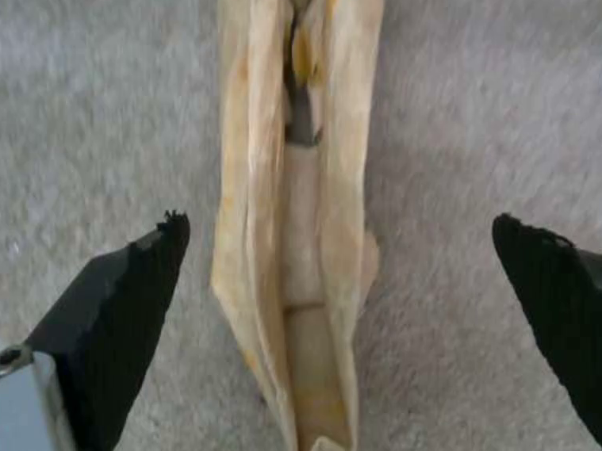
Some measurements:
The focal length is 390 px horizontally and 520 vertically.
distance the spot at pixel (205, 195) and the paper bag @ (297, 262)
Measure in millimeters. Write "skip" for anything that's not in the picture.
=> ~70 mm
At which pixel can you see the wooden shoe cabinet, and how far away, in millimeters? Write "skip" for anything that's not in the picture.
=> skip
